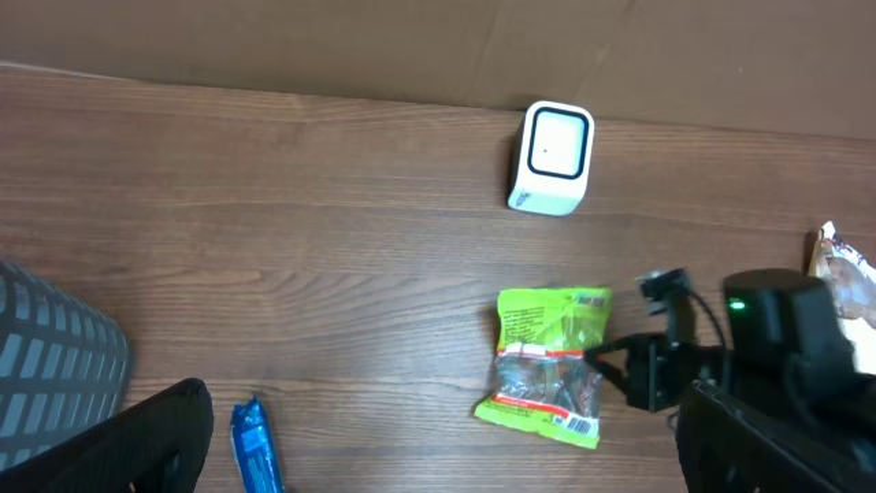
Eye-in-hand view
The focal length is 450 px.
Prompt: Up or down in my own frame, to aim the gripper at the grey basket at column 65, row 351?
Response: down

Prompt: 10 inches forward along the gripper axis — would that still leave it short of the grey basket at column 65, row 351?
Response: no

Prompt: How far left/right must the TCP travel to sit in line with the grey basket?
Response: left by 11.2 inches

